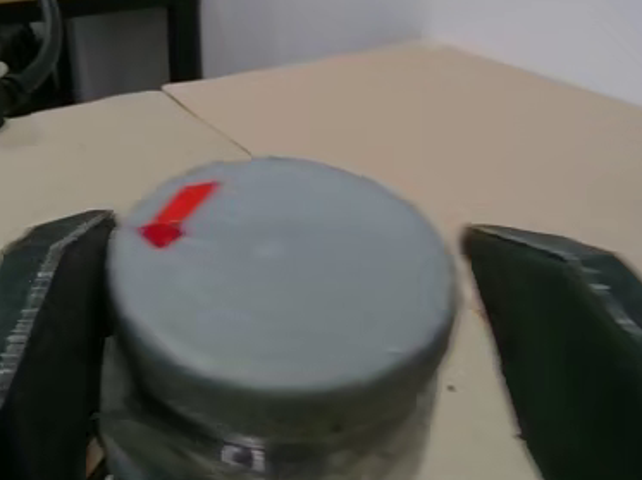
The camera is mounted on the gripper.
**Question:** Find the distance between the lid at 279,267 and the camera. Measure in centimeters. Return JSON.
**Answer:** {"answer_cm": 8.5}

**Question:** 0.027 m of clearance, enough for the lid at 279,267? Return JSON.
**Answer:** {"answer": false}

